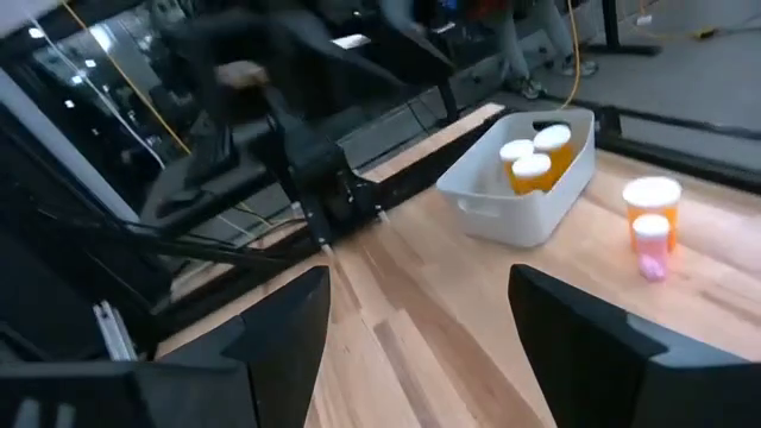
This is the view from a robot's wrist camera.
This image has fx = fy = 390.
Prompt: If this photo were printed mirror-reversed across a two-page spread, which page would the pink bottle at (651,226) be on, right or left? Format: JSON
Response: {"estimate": "left"}

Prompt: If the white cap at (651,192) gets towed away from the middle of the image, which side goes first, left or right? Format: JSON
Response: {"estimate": "right"}

